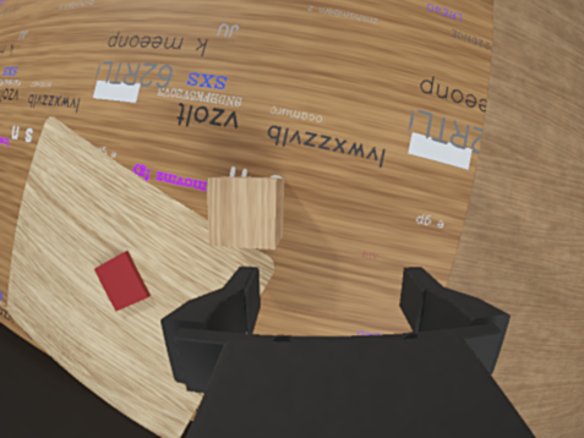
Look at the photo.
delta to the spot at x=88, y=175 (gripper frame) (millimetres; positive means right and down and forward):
[-237, -41, 146]
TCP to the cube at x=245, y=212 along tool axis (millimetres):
88
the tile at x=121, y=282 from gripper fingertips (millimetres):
245
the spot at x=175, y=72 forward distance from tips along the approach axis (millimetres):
151
